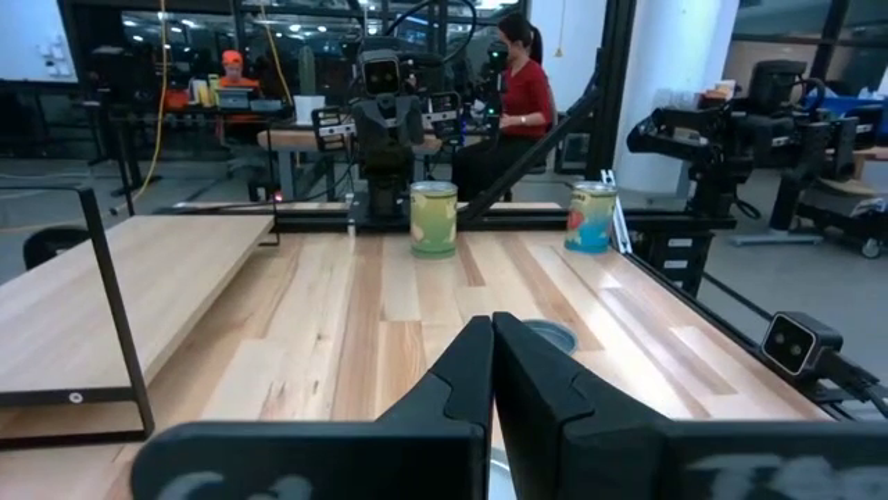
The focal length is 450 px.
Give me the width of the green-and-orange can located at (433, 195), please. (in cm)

roughly 6.3 cm

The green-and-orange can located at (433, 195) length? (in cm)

roughly 10.7 cm

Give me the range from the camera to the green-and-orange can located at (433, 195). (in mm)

roughly 620 mm

